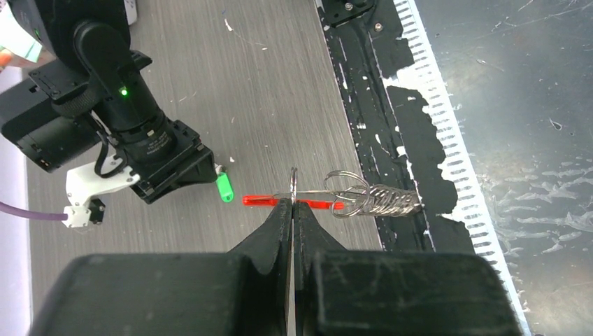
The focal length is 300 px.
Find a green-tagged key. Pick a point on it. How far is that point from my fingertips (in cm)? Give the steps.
Where the fingertips would meet: pixel (291, 206), depth ~ 14.9 cm
Green-tagged key: pixel (223, 182), depth ~ 47.7 cm
Forward = object depth - fingertip depth = 47.7 - 14.9 = 32.8 cm
Right of the fingertips ~ -11.3 cm
Down from the fingertips ~ 0.2 cm
Straight-line distance = sqrt(forward**2 + right**2 + down**2) = sqrt(32.8**2 + (-11.3)**2 + 0.2**2) = 34.7 cm
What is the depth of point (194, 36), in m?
0.54
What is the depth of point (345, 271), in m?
0.03
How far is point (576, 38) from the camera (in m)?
0.34
